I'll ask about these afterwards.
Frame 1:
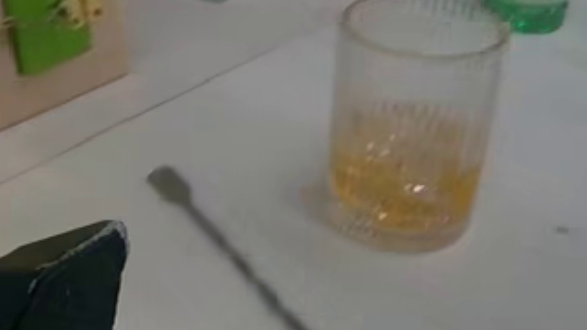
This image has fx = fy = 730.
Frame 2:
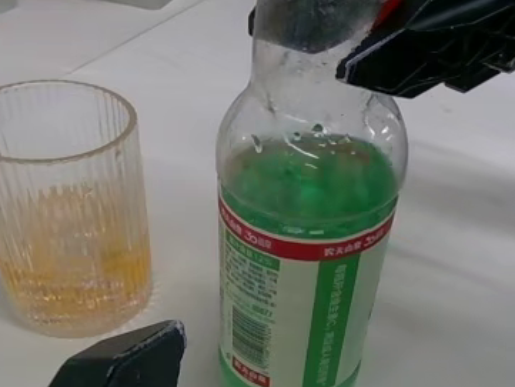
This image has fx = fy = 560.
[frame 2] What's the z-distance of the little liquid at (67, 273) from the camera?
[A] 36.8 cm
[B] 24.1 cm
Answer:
[B]
